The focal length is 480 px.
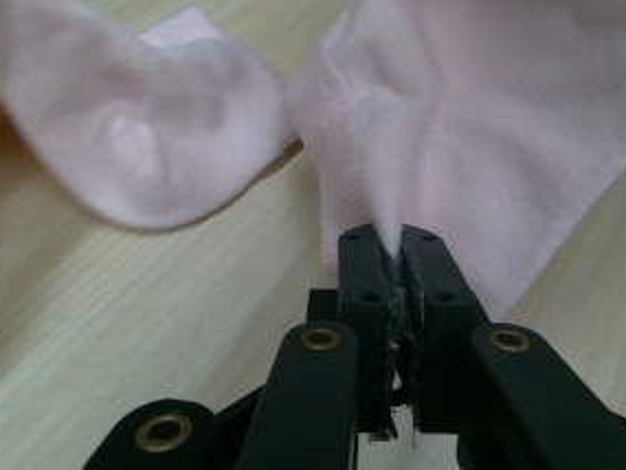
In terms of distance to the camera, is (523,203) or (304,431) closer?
(304,431)

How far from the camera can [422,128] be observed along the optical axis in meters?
0.115

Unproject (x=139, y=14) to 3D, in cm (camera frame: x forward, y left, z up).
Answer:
(17.8, 6.3, 8.0)

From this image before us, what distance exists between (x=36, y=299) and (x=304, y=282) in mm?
68

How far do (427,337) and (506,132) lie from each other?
5.8cm

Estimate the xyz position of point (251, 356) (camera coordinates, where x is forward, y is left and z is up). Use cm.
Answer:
(12.2, 1.5, -3.1)

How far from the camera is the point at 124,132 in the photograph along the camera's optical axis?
0.438 ft

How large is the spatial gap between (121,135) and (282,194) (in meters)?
0.047

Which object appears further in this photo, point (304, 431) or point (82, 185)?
point (82, 185)

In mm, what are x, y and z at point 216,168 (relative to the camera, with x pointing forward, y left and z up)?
(146, 29, 20)

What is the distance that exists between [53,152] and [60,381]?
2.29 inches

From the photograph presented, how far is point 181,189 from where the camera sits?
5.46 inches

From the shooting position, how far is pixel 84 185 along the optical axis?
0.132m

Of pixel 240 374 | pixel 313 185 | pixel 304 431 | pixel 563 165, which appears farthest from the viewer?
pixel 313 185

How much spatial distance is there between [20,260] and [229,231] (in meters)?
0.054

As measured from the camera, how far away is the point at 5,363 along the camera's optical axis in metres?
0.117

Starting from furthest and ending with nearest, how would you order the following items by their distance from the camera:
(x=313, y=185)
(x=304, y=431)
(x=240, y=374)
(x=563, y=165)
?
(x=313, y=185) → (x=240, y=374) → (x=563, y=165) → (x=304, y=431)

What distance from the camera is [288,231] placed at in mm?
140

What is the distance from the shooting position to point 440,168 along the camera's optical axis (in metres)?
0.114

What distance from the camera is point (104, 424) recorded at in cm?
11.2

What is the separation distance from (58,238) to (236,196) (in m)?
0.049

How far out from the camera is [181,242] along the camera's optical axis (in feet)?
0.445

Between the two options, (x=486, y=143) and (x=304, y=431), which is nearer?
(x=304, y=431)
